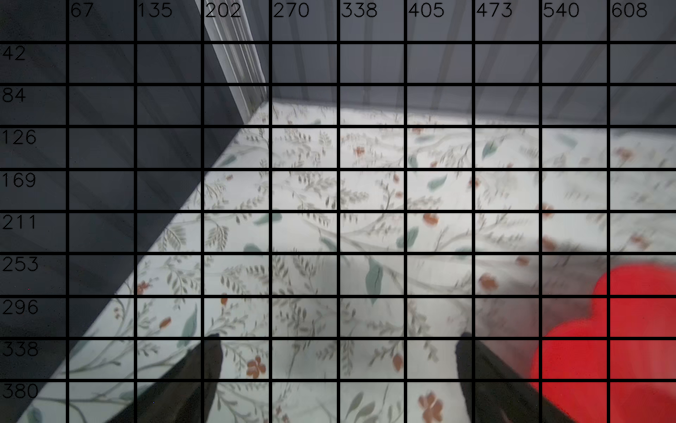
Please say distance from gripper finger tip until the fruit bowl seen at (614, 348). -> 0.183 metres
